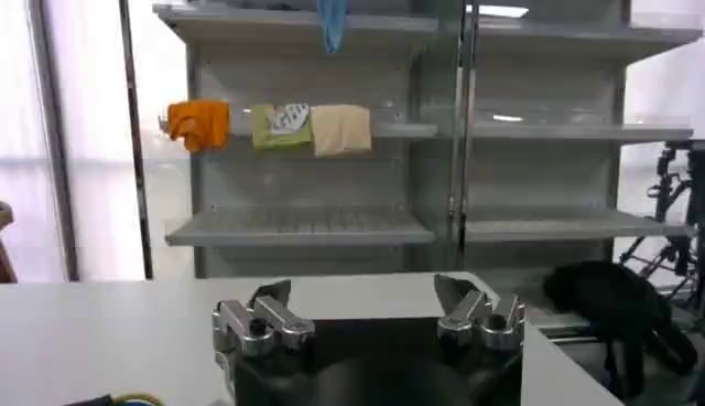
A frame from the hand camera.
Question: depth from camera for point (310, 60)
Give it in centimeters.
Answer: 153.4 cm, roughly.

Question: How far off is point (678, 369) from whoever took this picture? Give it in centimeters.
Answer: It's about 117.6 cm away.

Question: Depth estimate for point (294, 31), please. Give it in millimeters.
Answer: Roughly 1244 mm.

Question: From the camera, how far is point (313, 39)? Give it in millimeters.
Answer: Around 1323 mm.

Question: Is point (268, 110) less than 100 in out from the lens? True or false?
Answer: true

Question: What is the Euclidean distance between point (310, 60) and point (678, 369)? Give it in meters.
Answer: Looks like 1.727 m.

